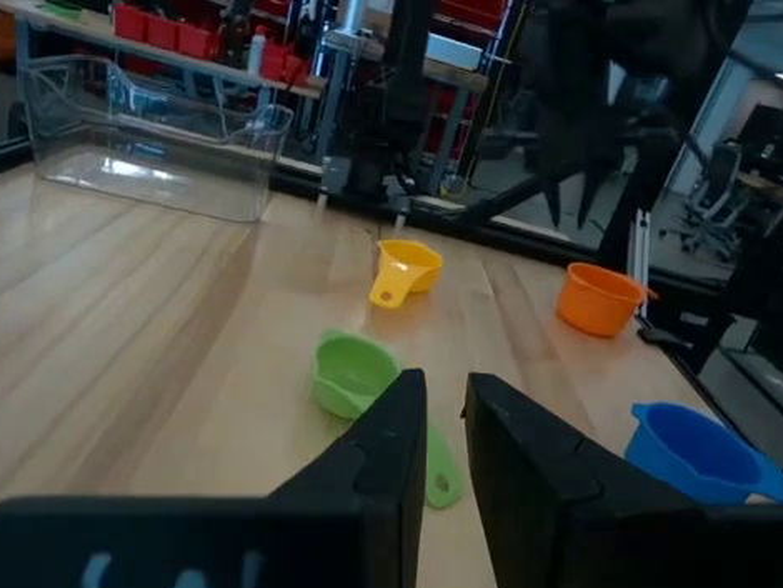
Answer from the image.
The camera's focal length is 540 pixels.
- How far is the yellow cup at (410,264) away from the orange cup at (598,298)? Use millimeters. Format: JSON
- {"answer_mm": 214}
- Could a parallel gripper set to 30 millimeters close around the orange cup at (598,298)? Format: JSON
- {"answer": false}
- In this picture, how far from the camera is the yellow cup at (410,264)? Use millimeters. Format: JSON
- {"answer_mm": 524}
